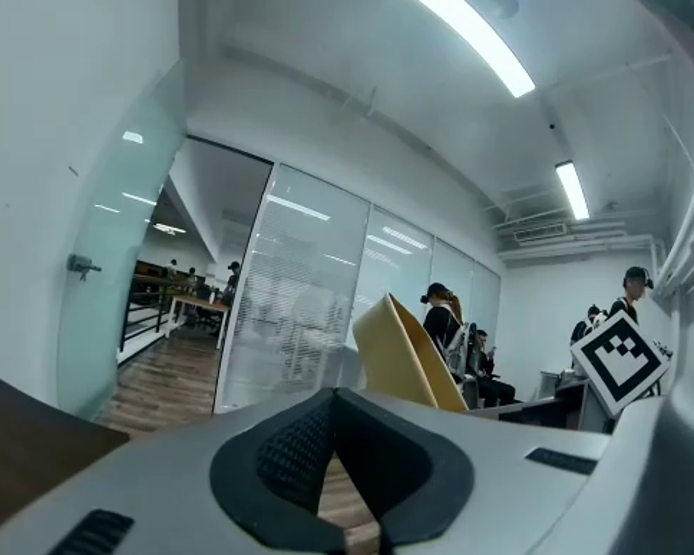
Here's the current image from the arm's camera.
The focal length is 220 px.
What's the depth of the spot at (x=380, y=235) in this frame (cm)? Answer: Roughly 274.1 cm
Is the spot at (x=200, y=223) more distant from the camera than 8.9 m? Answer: No
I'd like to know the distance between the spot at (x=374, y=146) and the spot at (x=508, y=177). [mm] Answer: Roughly 2316 mm
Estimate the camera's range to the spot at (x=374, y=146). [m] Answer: Roughly 2.825 m
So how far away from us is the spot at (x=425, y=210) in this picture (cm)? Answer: Roughly 323.3 cm
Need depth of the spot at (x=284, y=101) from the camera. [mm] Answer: Roughly 2198 mm
